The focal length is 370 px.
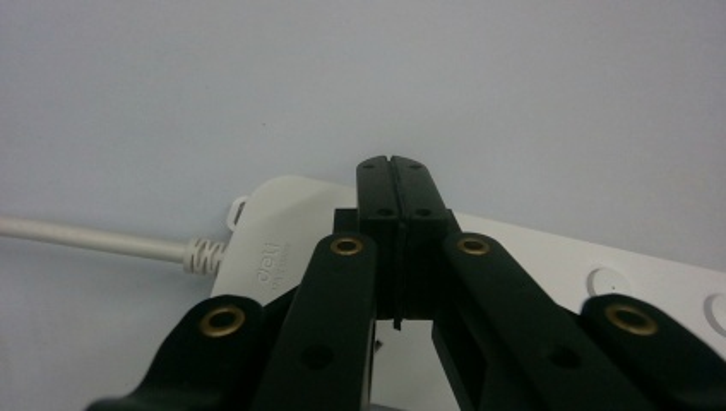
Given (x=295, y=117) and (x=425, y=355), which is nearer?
(x=425, y=355)

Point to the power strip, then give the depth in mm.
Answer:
[529,257], 131 mm

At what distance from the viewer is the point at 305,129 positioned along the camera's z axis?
184 millimetres

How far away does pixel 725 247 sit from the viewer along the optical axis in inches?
6.98

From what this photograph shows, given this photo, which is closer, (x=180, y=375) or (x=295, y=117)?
(x=180, y=375)

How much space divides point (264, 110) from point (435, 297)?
14.0 cm

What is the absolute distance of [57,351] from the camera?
13.3 centimetres

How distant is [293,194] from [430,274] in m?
0.07

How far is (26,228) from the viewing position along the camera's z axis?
13.9 centimetres

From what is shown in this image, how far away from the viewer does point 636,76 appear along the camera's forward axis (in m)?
0.22

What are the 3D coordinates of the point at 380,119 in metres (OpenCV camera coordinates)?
(0.009, -0.045, 0.192)

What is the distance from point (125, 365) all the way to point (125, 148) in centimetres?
9.6

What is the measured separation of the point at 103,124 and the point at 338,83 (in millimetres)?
116

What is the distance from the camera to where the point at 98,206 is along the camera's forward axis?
158 millimetres

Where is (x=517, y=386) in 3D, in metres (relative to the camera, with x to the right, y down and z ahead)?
(0.021, 0.024, 0.050)

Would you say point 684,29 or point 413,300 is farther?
point 684,29

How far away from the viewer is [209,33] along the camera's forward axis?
0.675ft

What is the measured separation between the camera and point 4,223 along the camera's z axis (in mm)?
139
